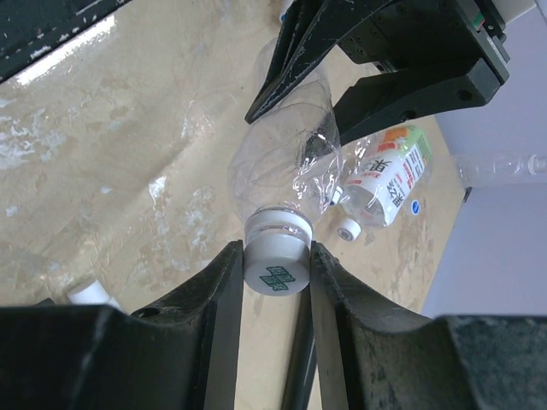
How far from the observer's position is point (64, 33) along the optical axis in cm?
28.0

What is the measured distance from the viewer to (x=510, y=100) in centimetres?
67.8

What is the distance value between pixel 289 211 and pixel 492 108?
0.747 metres

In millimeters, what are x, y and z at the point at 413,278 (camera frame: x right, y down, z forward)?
(265, 137, 668)

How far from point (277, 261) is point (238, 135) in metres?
0.287

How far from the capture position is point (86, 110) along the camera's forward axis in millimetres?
293

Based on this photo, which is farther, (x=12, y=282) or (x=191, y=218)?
(x=191, y=218)

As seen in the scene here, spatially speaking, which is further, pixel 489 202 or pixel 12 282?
pixel 489 202

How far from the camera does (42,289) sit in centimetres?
27.3

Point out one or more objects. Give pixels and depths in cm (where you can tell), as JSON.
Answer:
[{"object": "clear bottle", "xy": [286, 161]}, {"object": "loose white cap", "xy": [349, 228], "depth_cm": 45.7}]

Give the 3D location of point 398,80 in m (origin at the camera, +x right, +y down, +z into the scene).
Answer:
(0.068, -0.075, 0.193)

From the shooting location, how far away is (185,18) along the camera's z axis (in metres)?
0.353

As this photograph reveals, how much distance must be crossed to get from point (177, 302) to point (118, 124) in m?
0.278

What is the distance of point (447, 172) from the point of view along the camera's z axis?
774mm

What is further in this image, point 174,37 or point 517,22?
point 517,22

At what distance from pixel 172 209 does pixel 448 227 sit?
66.2 cm

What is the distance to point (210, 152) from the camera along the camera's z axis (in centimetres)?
37.3

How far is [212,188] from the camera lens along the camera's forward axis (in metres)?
0.375
